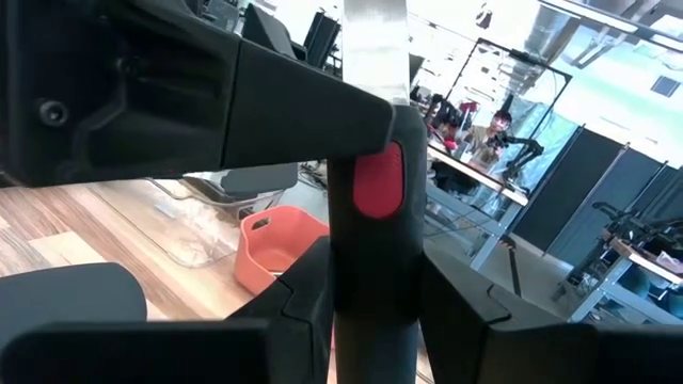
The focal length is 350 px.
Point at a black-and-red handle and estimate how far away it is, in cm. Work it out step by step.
Pixel: (376, 187)
Opposite edges: (332, 244), (422, 244)
Apparent size = 422 − 332 = 90 px
Physical size ≈ 2.3 cm
Distance from the camera = focal length × physical size ÷ apparent size = 350 × 2.3 ÷ 90 = 8.9 cm
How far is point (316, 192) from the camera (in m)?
3.282
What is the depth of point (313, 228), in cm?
54.1
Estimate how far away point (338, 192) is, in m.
0.088
